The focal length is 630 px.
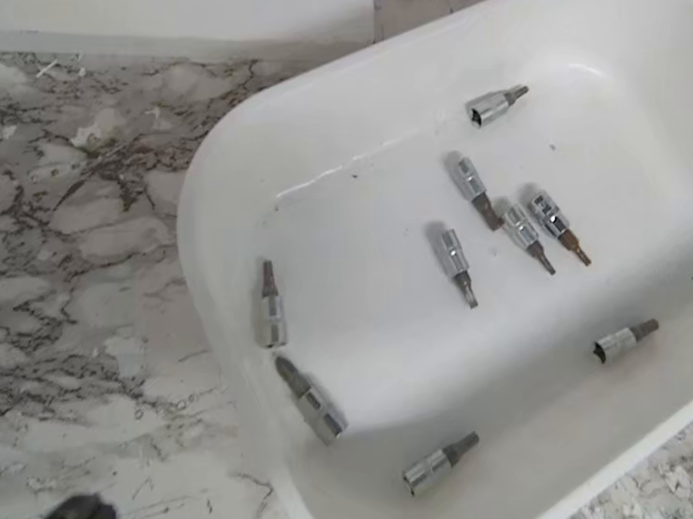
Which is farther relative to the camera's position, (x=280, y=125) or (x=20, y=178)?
(x=20, y=178)

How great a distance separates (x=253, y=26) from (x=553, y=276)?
17.5 cm

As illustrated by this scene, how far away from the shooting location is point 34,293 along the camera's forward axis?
264mm

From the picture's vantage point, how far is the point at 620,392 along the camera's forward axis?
0.898ft

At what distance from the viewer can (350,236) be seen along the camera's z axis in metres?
0.281

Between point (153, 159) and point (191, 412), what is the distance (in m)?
0.100

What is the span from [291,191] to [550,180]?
0.415 feet

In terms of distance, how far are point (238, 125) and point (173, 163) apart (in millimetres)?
72

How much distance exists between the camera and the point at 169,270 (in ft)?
0.894

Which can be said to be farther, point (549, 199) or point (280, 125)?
point (549, 199)

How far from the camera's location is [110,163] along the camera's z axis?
278 mm

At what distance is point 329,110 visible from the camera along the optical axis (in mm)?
252

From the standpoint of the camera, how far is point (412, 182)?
29.0cm

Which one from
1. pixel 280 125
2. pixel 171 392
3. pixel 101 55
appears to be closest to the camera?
pixel 280 125

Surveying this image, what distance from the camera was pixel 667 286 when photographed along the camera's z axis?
0.973 feet

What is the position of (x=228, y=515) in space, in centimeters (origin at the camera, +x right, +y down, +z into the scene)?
(-4.2, 8.8, 25.6)

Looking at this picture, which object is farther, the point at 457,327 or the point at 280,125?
the point at 457,327

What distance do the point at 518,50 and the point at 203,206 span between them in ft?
0.545

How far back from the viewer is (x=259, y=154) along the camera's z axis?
249 mm

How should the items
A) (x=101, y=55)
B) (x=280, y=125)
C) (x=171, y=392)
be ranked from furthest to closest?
(x=101, y=55), (x=171, y=392), (x=280, y=125)

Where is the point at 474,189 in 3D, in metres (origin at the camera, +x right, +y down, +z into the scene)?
(0.060, -0.031, 0.287)

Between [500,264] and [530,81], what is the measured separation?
9.3 cm

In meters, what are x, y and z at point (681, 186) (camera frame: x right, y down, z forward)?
(0.174, -0.035, 0.309)
